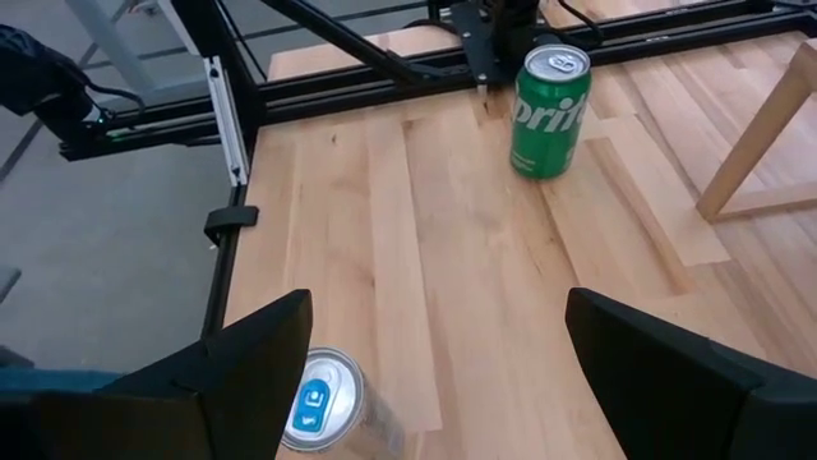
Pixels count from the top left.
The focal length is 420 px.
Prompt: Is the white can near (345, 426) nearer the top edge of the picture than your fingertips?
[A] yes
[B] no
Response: [B] no

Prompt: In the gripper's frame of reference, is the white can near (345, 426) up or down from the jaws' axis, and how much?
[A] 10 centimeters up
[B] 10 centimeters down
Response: [B] 10 centimeters down

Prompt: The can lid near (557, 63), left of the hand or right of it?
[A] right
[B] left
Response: [A] right

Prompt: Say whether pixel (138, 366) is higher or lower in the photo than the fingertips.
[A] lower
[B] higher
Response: [A] lower

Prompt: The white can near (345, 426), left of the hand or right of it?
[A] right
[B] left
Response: [B] left

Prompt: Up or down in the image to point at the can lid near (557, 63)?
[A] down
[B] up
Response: [B] up

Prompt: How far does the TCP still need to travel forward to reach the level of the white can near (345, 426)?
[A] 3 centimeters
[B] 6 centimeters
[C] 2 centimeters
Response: [B] 6 centimeters

